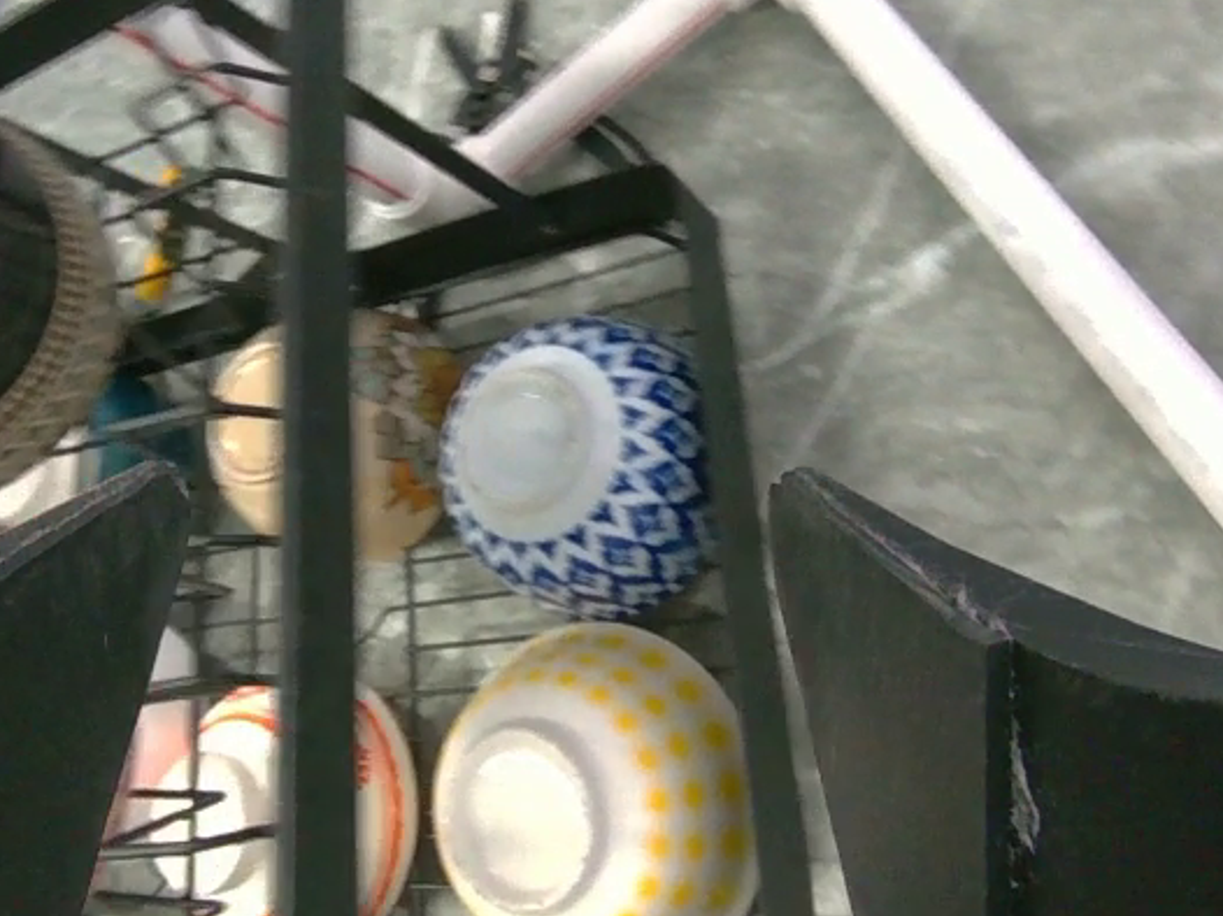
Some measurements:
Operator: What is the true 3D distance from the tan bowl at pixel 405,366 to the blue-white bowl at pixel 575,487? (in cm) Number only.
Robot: 10.6
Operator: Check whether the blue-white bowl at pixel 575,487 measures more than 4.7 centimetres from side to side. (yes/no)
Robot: Yes.
